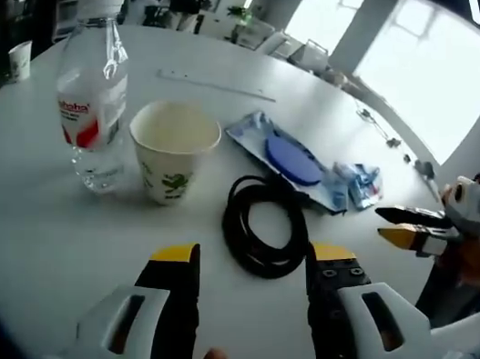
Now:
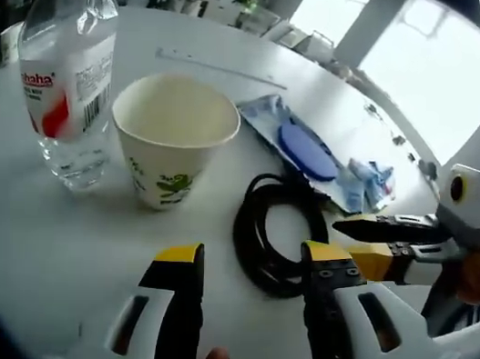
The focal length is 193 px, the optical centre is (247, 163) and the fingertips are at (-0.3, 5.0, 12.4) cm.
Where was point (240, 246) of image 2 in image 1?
[228, 235]
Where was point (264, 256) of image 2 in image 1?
[248, 243]
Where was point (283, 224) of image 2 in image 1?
[266, 217]
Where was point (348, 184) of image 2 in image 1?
[332, 185]
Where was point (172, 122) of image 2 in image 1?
[173, 135]
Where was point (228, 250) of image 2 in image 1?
[218, 238]
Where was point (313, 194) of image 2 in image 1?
[294, 193]
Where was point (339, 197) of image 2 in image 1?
[324, 198]
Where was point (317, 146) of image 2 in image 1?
[301, 153]
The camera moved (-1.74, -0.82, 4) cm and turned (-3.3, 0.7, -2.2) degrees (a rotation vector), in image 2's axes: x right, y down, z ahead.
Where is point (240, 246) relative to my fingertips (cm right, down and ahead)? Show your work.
Same point in image 1: (228, 235)
Lens distortion: too large to triangulate
Estimated depth ≈ 14.3 cm
Right of the camera ≈ -0.6 cm
Down from the camera ≈ 6.6 cm
Offset = (right, down, depth) - fingertips = (-0.6, 6.6, 14.3) - (-0.3, 5.0, 12.4) = (-0.3, 1.6, 1.9) cm
Between the fingers? no
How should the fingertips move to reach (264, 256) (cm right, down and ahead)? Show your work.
Same point in image 1: (248, 243)
Lens distortion: too large to triangulate
Estimated depth ≈ 14.0 cm
Right of the camera ≈ 1.4 cm
Down from the camera ≈ 7.4 cm
Offset = (right, down, depth) - fingertips = (1.4, 7.4, 14.0) - (-0.3, 5.0, 12.4) = (1.7, 2.4, 1.6) cm
Between the fingers? no
